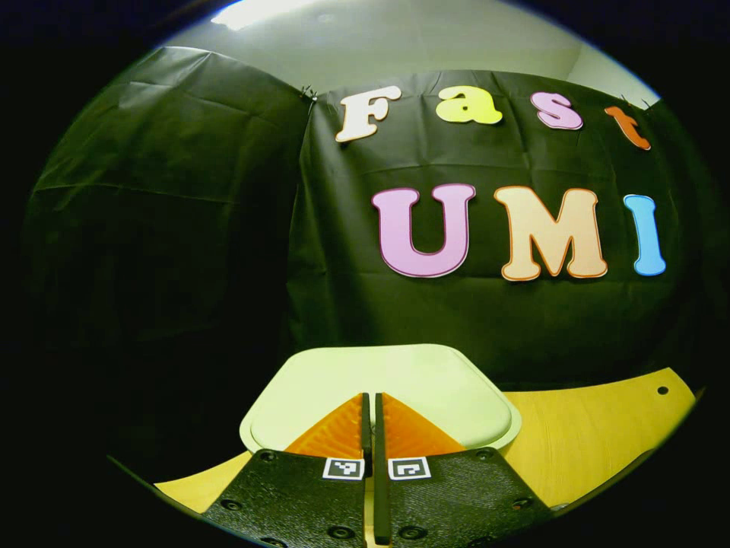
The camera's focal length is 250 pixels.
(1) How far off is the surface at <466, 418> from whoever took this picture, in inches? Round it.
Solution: Approx. 5 inches.
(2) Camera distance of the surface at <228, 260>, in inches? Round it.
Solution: Approx. 24 inches.
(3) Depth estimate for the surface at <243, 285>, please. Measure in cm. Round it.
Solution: Approx. 67 centimeters.
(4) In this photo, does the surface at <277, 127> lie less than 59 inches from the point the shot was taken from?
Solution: Yes.
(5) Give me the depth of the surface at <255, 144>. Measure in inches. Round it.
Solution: Approx. 25 inches.
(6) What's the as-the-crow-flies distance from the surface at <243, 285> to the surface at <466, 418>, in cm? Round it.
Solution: Approx. 70 centimeters.
